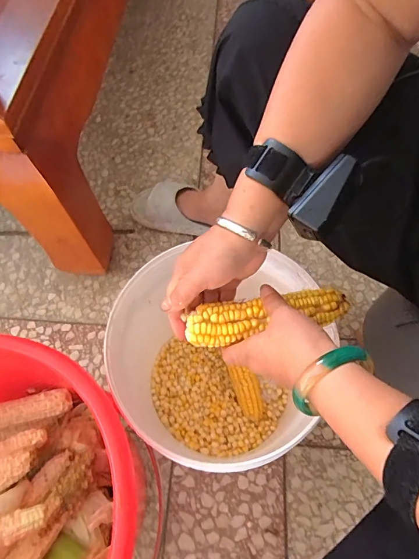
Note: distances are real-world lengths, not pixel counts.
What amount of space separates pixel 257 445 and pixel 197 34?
109.3cm

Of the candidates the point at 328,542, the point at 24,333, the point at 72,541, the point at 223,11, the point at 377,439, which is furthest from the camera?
the point at 223,11

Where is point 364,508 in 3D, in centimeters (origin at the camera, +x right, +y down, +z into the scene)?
(22.9, 33.9, 53.6)

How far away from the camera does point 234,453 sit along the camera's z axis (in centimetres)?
54.1

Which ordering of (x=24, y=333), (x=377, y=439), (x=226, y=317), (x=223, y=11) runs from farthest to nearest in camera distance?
(x=223, y=11), (x=24, y=333), (x=226, y=317), (x=377, y=439)

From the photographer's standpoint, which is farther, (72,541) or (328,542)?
(328,542)

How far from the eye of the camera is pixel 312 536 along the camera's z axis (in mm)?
524

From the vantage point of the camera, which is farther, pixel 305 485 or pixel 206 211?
pixel 206 211

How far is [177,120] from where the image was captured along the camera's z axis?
91.2cm

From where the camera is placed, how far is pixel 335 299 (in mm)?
353

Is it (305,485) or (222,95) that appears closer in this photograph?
(222,95)

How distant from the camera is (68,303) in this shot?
2.292 feet

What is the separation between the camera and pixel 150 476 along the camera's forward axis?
1.793ft

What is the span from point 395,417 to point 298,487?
1.325ft

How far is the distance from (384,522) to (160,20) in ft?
4.230

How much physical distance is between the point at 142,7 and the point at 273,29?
98.5 cm

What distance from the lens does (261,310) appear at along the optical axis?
13.60 inches

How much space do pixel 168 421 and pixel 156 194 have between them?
43.0 cm

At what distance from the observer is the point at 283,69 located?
0.307 meters

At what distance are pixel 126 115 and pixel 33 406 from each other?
74.8 centimetres

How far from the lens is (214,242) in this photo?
1.034ft

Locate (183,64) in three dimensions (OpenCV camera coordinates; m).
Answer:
(-0.073, -0.593, 1.001)

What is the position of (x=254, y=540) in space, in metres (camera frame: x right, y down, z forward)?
(0.065, 0.375, 0.521)
